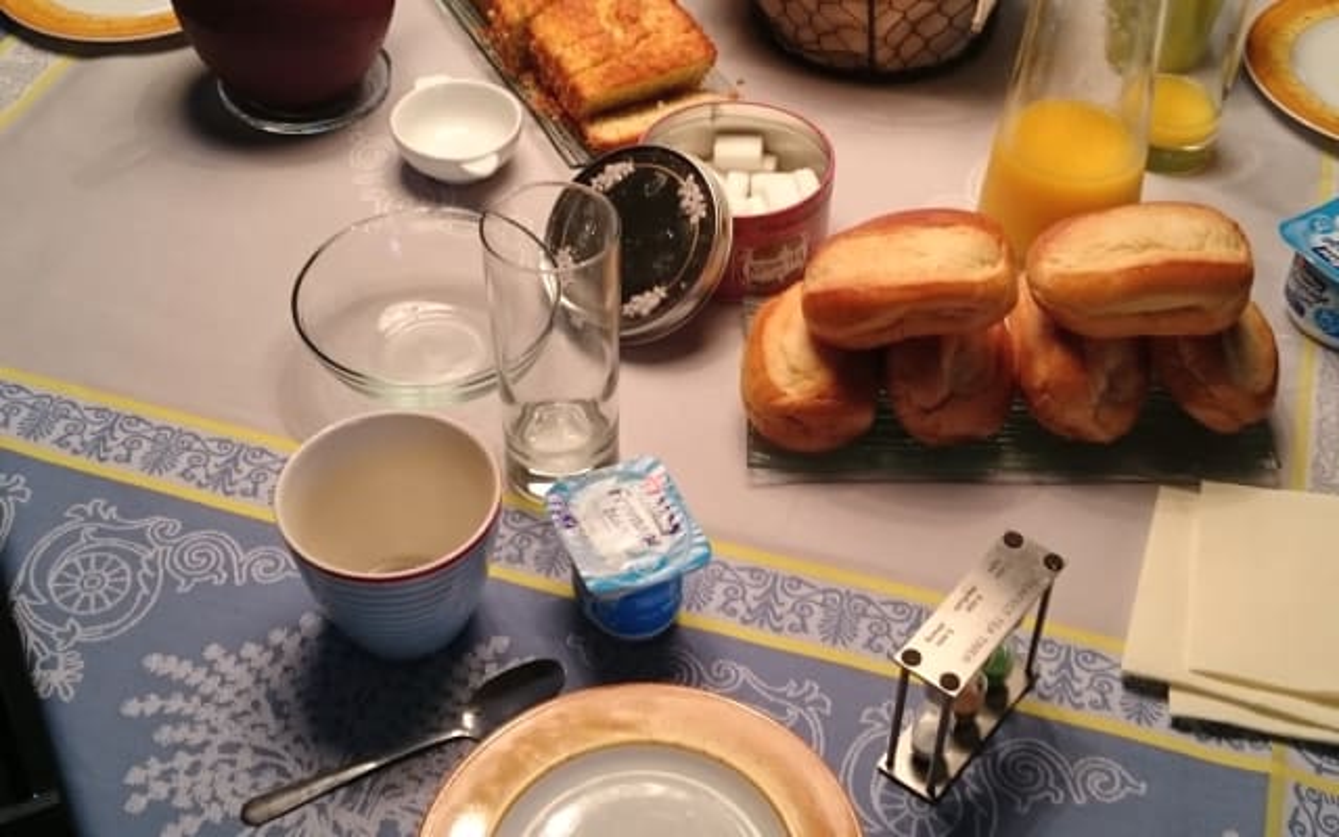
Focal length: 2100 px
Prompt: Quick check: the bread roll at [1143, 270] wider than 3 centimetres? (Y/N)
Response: Y

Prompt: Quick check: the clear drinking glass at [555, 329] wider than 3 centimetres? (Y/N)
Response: Y

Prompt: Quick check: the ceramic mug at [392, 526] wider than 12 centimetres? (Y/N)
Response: N

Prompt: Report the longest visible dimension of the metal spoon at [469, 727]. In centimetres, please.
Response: Approx. 14.3 centimetres

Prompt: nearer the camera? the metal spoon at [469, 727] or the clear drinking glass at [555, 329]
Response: The metal spoon

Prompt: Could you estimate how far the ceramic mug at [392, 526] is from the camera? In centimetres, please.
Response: Approx. 88.7 centimetres

